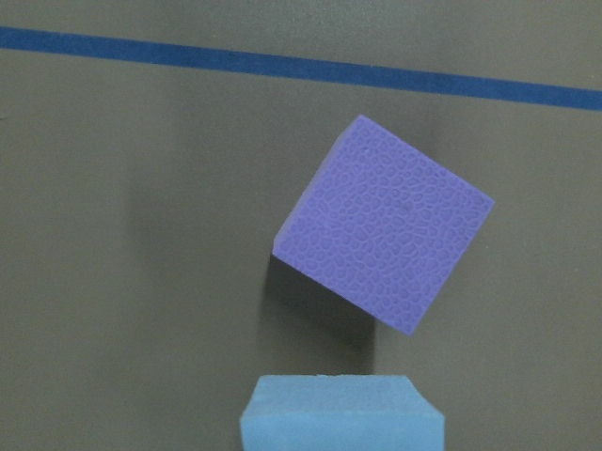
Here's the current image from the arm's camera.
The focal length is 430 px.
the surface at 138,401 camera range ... 22 centimeters
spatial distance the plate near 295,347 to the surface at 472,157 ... not in this picture
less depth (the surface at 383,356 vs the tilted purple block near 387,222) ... the tilted purple block near 387,222
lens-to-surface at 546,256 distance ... 23 centimeters
